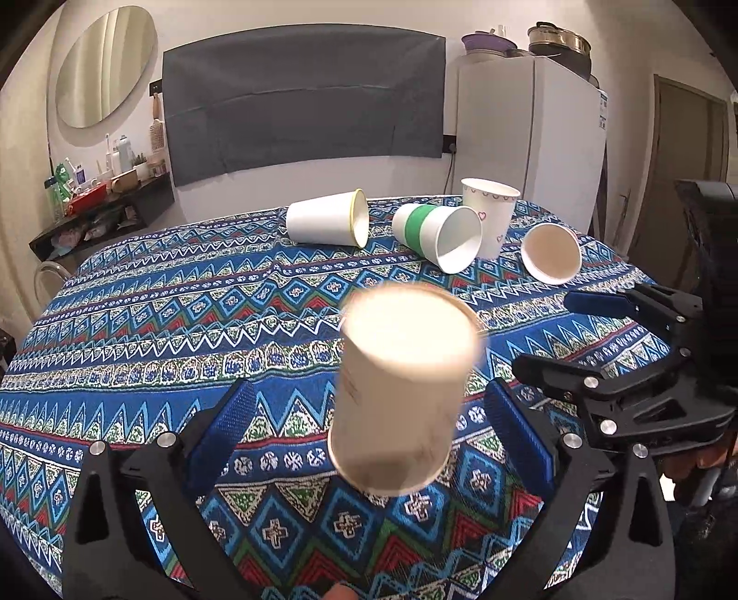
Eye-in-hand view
Input: What's the camera depth reading for the patterned tablecloth at [185, 300]? Round it. Spell it out.
Output: Twenty-five centimetres.
Input: Find a yellow-rimmed cup and give the pixel.
Output: [330, 225]
Input: Depth reading at the heart-print cup at [491, 216]? Round it. Spell it out.
Output: Twenty-nine centimetres.
Input: Can you see whether the tan cup at [401, 392] or pixel [154, 383] is farther from the camera?
Output: Pixel [154, 383].
Input: the depth at pixel [260, 466]? Round it. Spell it out.
Output: Thirteen centimetres.
